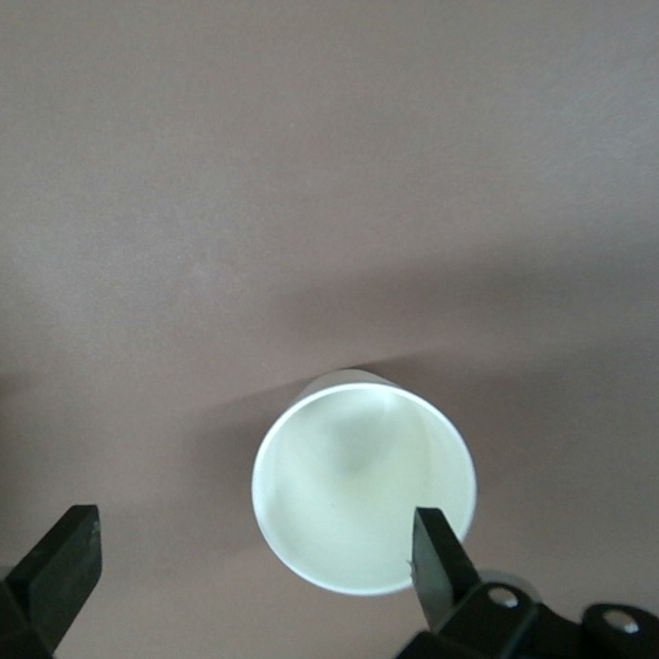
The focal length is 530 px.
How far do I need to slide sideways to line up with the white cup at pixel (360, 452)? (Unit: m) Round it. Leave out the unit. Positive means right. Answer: 0.04
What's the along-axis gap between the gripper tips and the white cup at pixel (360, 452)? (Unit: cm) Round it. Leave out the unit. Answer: 10
